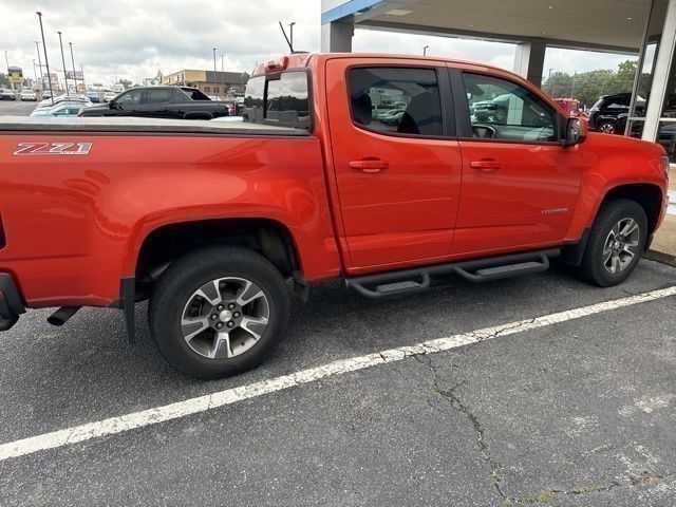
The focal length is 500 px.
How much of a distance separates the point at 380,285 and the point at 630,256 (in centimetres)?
274

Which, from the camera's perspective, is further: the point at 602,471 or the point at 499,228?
the point at 499,228

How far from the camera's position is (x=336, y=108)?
122 inches

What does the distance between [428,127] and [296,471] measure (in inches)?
91.4

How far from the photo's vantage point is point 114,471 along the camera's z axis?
7.64ft

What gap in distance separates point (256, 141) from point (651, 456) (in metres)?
2.60

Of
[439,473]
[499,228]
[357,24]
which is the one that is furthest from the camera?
[357,24]

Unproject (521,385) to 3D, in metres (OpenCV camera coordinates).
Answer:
(1.12, 0.81, 3.05)

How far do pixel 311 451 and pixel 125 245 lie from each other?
1.41 meters

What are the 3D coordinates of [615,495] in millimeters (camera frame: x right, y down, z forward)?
(1222, 1068, 2195)

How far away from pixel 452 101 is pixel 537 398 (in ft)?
6.68

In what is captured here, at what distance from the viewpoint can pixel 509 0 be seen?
15.0m

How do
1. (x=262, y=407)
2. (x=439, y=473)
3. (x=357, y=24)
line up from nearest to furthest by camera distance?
1. (x=439, y=473)
2. (x=262, y=407)
3. (x=357, y=24)

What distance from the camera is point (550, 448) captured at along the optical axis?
2.50 meters

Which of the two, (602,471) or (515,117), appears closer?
(602,471)

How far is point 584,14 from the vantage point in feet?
54.7

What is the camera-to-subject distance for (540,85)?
78.6ft

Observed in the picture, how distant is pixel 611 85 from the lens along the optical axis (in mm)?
52719

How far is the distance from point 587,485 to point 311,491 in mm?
1250

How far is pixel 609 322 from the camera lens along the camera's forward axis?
3910 mm

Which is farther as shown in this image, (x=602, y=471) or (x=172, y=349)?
(x=172, y=349)

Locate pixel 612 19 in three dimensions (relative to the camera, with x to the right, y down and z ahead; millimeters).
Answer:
(9500, -8109, 17266)

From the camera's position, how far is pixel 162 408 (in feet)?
9.22
